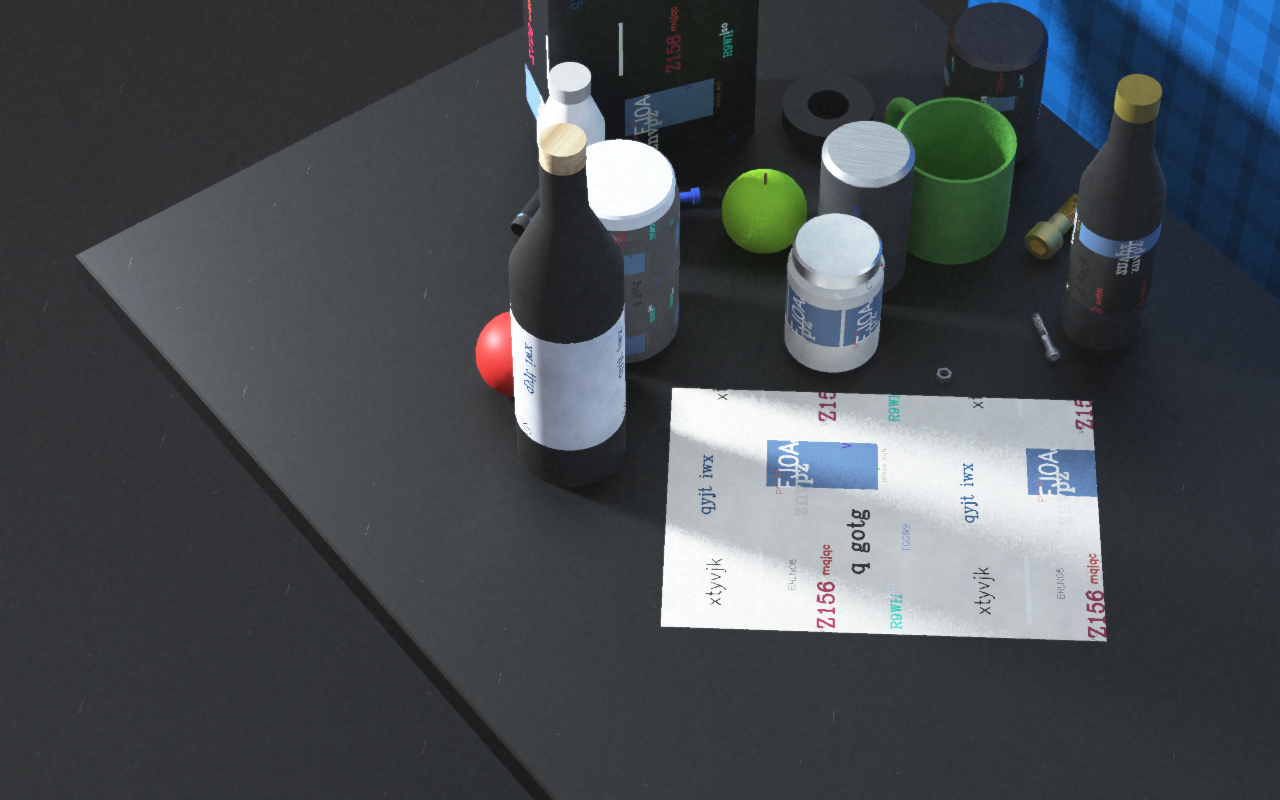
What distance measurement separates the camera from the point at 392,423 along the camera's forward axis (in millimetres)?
2235

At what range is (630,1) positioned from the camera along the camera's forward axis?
89.42 inches

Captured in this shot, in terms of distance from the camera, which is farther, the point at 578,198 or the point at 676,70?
the point at 676,70

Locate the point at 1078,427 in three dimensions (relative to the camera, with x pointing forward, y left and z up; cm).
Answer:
(223.1, -30.8, -1.9)

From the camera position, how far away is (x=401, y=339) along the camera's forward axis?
2286mm

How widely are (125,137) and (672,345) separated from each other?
4.963 feet

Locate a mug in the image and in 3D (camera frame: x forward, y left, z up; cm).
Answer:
[957, 154], at (236.4, -23.7, 18.3)

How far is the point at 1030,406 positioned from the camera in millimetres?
2243

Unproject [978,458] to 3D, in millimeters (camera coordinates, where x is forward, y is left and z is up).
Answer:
(2212, -236, -41)

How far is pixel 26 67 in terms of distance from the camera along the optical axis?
3.714 metres

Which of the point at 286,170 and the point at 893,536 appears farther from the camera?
the point at 286,170

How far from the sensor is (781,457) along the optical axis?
221.3 centimetres

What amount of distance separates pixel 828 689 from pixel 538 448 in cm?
26.5

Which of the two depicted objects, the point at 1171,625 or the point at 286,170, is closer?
the point at 1171,625

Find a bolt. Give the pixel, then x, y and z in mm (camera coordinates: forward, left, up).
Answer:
[1047, 342], at (2273, -292, 41)

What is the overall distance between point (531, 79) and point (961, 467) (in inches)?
17.58

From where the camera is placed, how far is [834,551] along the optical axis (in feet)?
7.086

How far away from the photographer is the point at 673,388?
2255 mm
